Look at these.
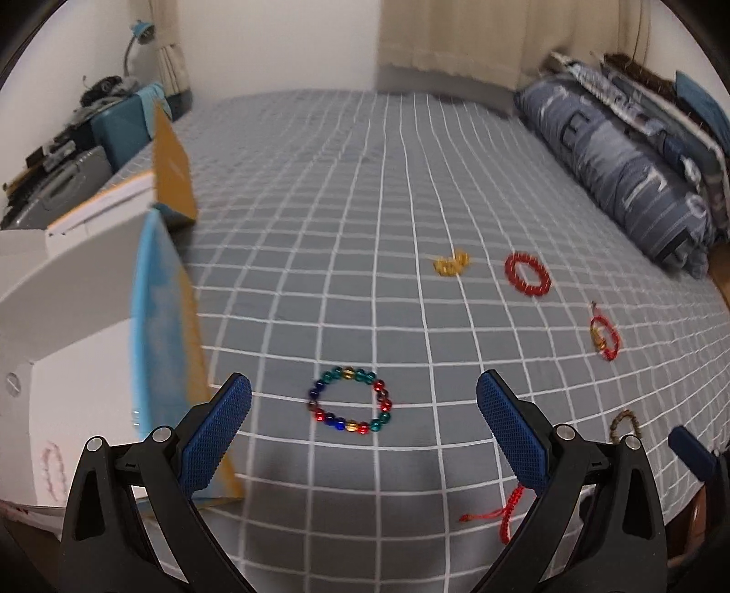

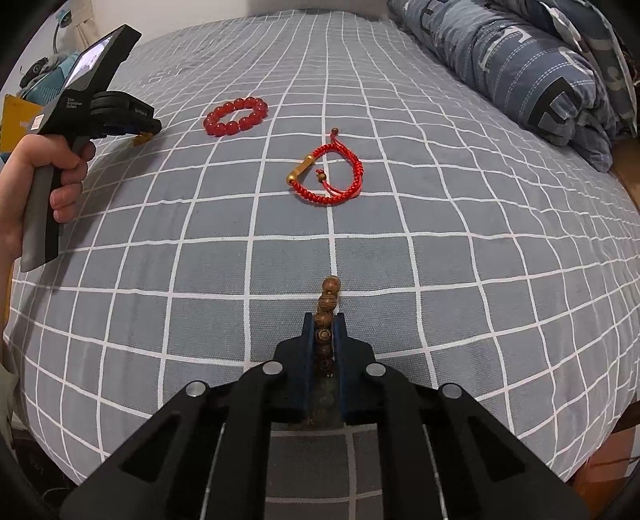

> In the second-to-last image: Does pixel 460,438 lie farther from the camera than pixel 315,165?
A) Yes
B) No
B)
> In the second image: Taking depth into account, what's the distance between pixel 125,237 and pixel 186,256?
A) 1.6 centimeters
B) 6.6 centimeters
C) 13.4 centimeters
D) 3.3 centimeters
B)
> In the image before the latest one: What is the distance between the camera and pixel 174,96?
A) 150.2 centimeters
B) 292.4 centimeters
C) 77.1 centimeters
C)
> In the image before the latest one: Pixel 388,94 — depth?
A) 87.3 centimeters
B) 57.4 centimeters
A)
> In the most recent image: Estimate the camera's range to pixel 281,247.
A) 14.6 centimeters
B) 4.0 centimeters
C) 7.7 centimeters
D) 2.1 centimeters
A)
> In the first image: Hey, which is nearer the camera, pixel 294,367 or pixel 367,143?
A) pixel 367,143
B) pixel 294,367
B)
